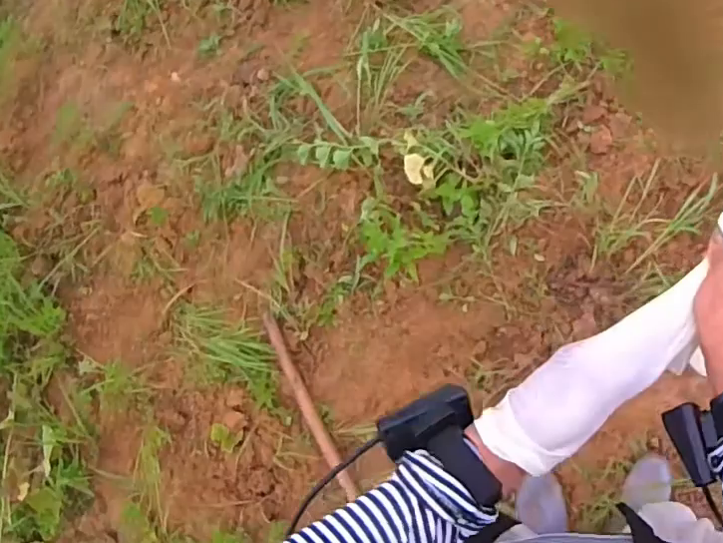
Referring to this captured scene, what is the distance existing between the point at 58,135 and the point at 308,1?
0.93 metres

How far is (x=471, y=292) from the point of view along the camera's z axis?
1.32 metres

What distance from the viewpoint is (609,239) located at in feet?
3.94

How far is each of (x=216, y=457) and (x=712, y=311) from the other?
4.027 feet

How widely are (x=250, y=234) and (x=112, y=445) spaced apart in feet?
2.33

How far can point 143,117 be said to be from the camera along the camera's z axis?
1722mm

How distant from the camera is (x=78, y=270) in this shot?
1723mm

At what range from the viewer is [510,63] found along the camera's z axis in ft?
4.74

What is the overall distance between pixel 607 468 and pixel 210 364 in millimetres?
916

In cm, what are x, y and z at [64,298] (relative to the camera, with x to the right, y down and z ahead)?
(-90.7, 9.6, 169.9)

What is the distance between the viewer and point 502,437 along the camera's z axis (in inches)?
15.28

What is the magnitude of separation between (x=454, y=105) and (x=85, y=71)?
1277 mm

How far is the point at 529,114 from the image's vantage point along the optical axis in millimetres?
1331

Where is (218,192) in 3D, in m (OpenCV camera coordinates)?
(-0.370, -0.188, 1.534)

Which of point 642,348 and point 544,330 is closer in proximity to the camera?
point 642,348

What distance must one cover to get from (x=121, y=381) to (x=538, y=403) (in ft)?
4.25

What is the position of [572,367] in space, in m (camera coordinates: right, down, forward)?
(0.138, 0.066, 0.389)

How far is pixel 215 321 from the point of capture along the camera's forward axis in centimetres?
149.6

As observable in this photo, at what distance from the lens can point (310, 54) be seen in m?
1.61
